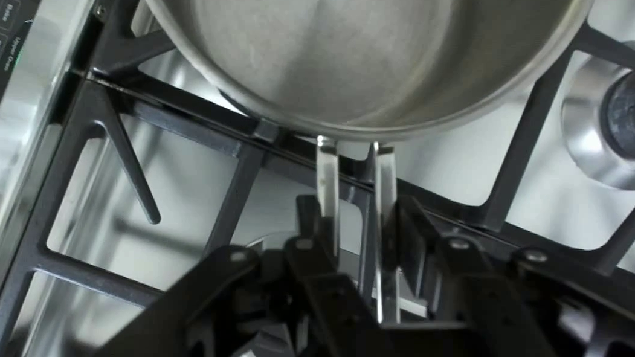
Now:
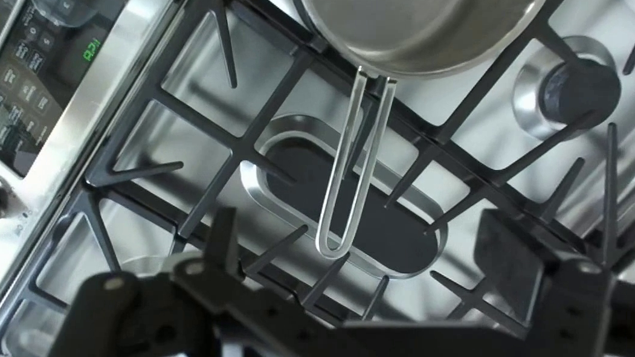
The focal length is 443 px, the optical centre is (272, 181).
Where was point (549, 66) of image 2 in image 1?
[600, 92]
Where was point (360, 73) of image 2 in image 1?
[323, 149]
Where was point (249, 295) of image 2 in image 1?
on the gripper
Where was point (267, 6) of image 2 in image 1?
[185, 100]
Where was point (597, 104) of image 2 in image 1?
out of view
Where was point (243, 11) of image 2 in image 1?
[154, 114]
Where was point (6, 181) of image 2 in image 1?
out of view
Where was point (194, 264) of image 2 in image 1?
on the gripper
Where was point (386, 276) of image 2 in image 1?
out of view
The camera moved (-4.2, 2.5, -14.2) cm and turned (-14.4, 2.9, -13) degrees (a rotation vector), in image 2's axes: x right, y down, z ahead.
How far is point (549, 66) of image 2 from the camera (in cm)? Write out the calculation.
Match in image 1: (600, 92)
Lens distortion: small
Without the rotation = (600, 92) rotated by (14.4, -2.9, 13) degrees = (610, 53)
Shift in x = 610 - 549 = 61 px
Pixels from centre = 610 - 272 = 338 px
Depth = (focal length × move right - pixels from centre × move ahead) / shift = (443 × (-4.2) - 338 × (-14.2)) / 61 = (-1860.6 - (-4799.6)) / 61 = 2939 / 61 = 48.2 cm
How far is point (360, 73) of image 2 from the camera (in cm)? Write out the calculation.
Match in image 1: (323, 149)
Lens distortion: small
Without the rotation = (323, 149) rotated by (14.4, -2.9, 13) degrees = (322, 45)
Shift in x = 322 - 360 = -38 px
Pixels from centre = 322 - 272 = 50 px
Depth = (focal length × move right - pixels from centre × move ahead) / shift = (443 × (-4.2) - 50 × (-14.2)) / (-38) = (-1860.6 - (-710)) / (-38) = -1150.6 / (-38) = 30.3 cm
